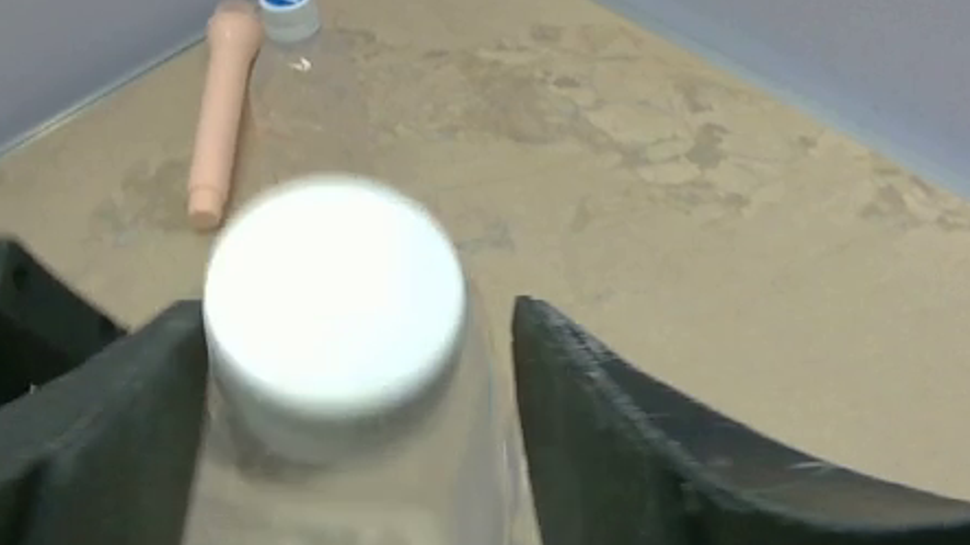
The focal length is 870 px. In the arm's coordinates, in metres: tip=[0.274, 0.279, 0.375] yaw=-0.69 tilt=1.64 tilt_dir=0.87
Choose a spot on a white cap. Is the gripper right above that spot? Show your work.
White cap: pixel (336, 309)
Where the gripper would land: (357, 318)
Error right in the image ~ 0.000 m
Error up in the image ~ -0.014 m
Image right, in the arm's axes = (cos(yaw), sin(yaw)) = (cos(-0.69), sin(-0.69)) = (0.771, -0.637)
Image up, in the arm's axes = (-sin(yaw), cos(yaw)) = (0.637, 0.771)
Move = error right * image right + error up * image up = 0.000 * (0.771, -0.637) + (-0.014) * (0.637, 0.771) = (-0.009, -0.011) m
Target = tip + move = (0.274, 0.279) + (-0.009, -0.011) = (0.265, 0.268) m
Distance to move = sqrt((-0.009)**2 + (-0.011)**2) = 0.014 m
Lined up (within 0.02 m)? 0.014 < 0.02, so yes
